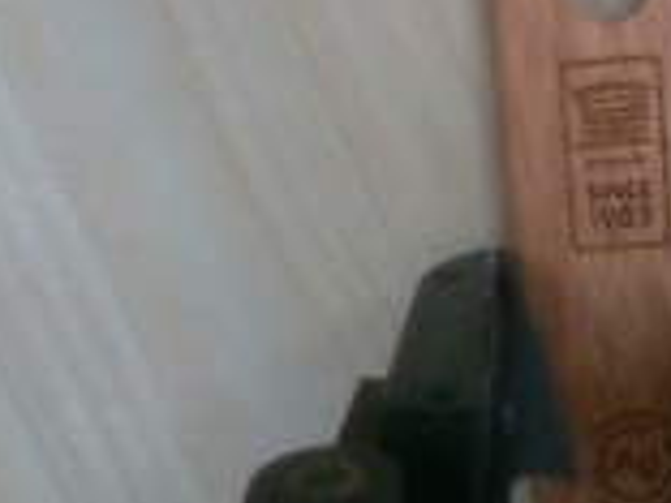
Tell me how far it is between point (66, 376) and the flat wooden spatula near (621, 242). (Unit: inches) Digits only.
2.8
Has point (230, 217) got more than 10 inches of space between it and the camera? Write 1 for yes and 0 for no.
0
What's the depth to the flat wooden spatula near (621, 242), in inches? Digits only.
3.9
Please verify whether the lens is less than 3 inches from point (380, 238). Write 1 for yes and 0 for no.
0
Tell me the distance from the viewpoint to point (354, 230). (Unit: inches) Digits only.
4.6
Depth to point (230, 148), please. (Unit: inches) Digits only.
4.6
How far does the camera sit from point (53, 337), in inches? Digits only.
4.9
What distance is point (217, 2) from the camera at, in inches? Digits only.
4.6
